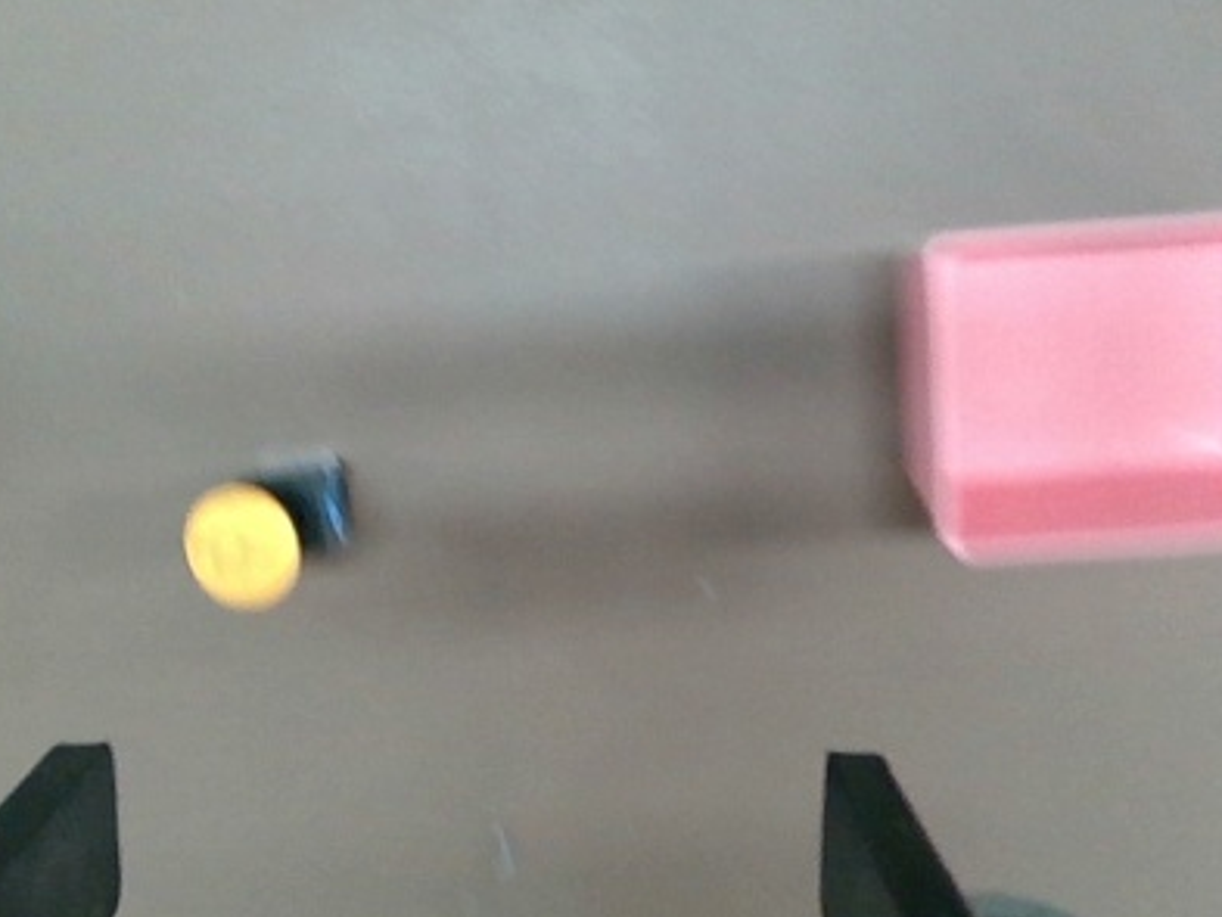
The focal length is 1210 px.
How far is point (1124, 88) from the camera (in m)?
0.454
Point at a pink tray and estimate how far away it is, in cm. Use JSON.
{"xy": [1130, 387], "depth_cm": 46.6}
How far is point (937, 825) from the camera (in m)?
0.493
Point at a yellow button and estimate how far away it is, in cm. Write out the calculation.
Position in the image: (237, 536)
Opposite edges: (242, 486), (242, 607)
Apparent size = 607 − 486 = 121 px
Actual size ≈ 4.0 cm
Distance from the camera = focal length × actual size ÷ apparent size = 1210 × 4.0 ÷ 121 = 40.0 cm
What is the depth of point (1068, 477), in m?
0.465
